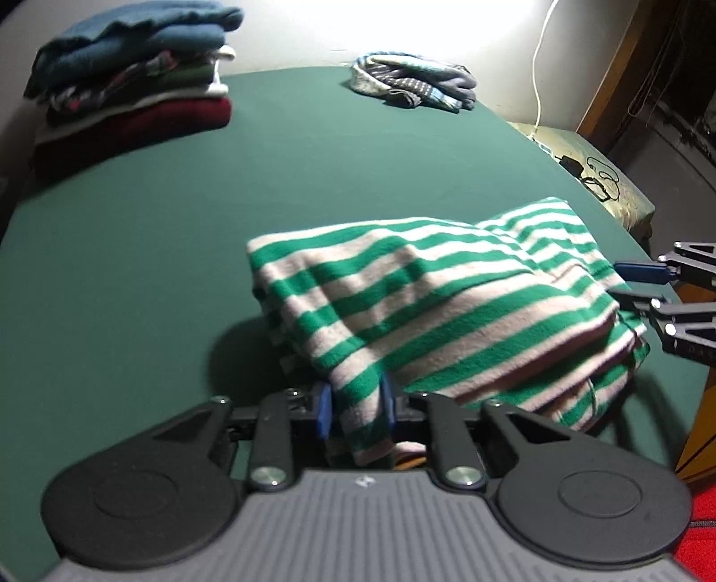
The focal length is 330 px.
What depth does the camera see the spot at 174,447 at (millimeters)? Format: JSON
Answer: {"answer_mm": 61}
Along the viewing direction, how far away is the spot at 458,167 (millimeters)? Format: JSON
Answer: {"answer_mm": 366}
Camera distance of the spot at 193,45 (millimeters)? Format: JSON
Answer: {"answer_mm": 243}
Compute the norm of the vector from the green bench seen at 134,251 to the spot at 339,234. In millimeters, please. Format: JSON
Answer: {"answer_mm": 182}
